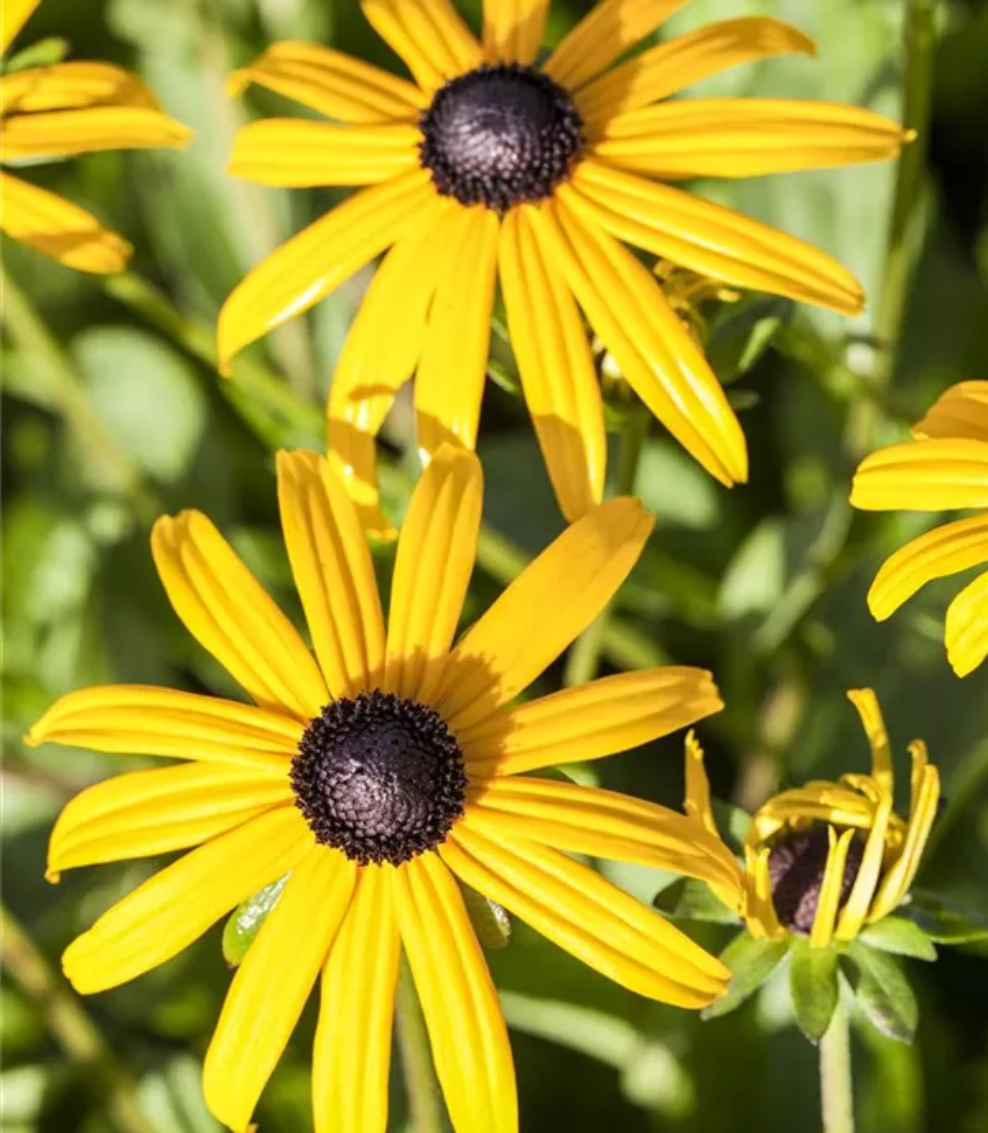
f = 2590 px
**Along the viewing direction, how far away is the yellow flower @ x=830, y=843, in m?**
Approx. 0.227 metres.

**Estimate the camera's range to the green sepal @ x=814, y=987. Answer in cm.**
Approx. 22.7 centimetres.

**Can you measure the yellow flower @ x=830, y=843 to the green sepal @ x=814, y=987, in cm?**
Approx. 1.3 centimetres.

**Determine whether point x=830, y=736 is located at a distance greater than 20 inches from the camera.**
No.

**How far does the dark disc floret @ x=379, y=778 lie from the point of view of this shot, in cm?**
Approx. 22.9 centimetres.

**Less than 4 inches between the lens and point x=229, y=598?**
No.

